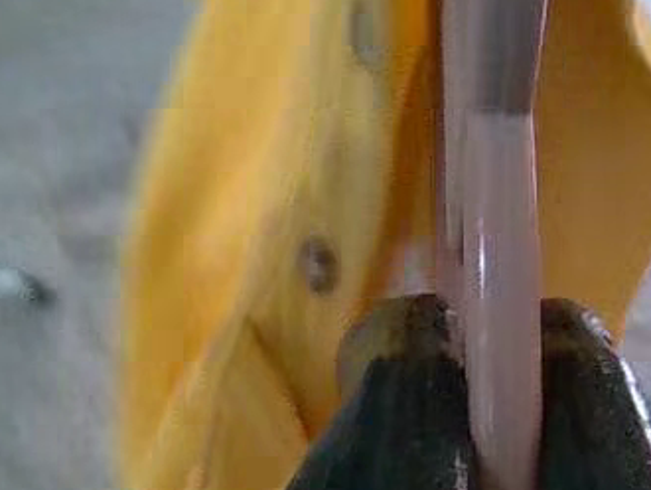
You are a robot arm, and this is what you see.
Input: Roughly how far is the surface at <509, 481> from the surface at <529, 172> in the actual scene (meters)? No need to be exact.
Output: 0.03 m
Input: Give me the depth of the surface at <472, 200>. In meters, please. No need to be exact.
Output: 0.08 m
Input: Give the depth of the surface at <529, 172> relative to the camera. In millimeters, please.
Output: 77 mm
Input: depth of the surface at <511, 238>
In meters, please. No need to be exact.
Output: 0.07 m
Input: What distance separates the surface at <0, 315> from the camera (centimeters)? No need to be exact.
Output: 102 cm
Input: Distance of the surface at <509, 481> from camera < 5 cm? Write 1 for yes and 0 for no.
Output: 0
